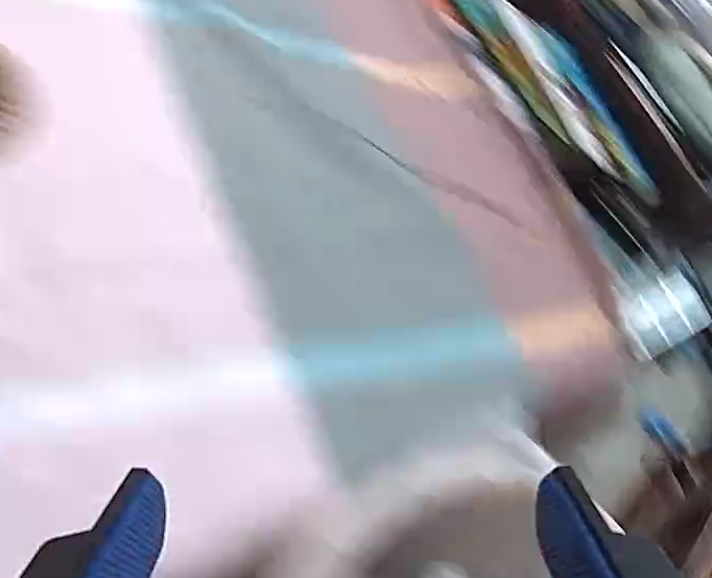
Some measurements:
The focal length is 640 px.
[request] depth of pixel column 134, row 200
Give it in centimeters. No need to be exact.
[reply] 23
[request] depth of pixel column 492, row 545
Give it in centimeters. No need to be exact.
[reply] 30
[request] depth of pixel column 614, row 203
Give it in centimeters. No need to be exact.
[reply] 54
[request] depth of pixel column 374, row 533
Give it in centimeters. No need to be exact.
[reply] 20
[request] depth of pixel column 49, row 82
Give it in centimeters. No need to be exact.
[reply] 23
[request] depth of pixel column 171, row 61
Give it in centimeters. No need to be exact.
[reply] 29
